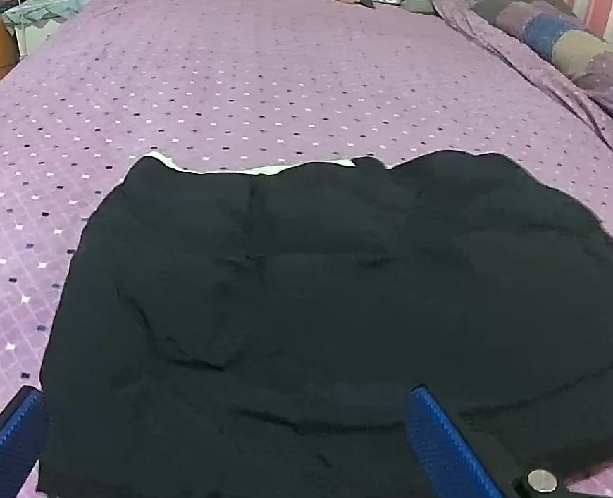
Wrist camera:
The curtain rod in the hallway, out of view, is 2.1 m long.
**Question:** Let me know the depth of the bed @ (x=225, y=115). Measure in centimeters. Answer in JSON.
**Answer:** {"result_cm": 57.0}

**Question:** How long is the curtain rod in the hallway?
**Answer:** The curtain rod in the hallway is 2.1 m long.

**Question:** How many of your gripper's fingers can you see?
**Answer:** Two fingers

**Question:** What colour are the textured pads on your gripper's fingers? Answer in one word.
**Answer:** Blue

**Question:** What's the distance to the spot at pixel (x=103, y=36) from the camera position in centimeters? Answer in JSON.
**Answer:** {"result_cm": 82.0}

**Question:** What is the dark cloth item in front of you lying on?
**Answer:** It is lying on a bed with a patterned purple sheet.

